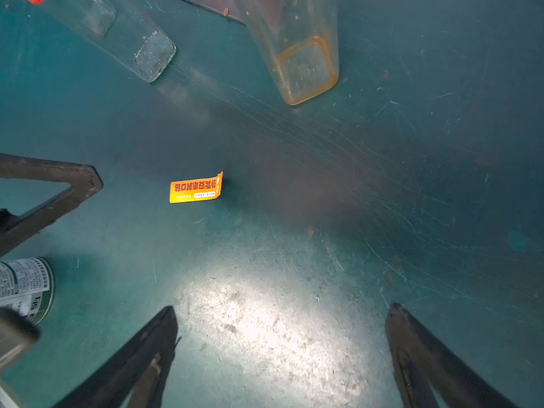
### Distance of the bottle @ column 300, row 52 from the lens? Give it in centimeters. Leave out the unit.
16.0

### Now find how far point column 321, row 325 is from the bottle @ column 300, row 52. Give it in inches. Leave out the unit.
7.8

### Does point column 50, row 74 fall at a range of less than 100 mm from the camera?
No.

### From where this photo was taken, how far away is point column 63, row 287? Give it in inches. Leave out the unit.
11.2

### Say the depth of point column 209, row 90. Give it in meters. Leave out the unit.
0.244

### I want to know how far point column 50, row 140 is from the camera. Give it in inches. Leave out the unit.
12.4

